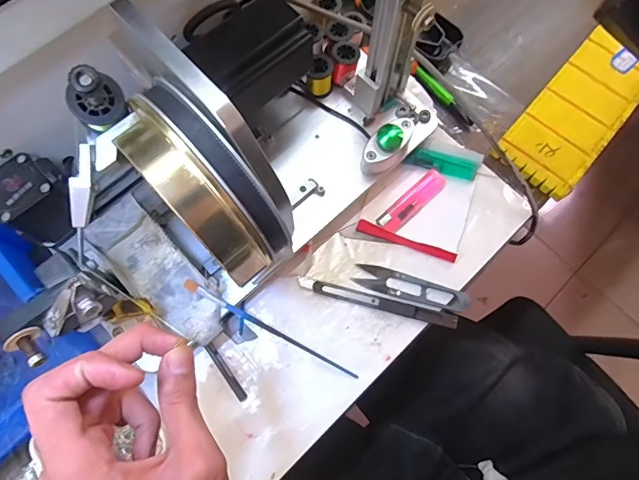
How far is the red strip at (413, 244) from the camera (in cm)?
39.7
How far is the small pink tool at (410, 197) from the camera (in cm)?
40.9
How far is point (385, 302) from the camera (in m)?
0.38
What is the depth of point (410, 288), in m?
0.38
